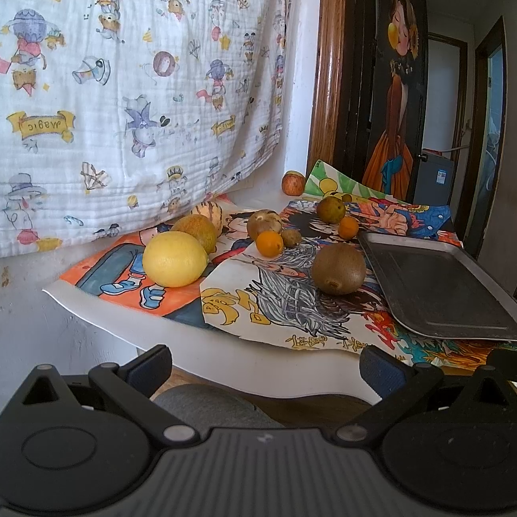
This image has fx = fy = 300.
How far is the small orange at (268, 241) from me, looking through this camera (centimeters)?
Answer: 36.3
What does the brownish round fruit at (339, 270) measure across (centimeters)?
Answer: 5.3
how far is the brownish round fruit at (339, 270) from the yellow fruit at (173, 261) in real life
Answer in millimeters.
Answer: 156
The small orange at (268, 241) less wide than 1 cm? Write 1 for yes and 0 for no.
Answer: 0
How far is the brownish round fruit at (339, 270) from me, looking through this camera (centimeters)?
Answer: 27.9
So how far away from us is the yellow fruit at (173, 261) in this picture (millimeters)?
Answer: 259
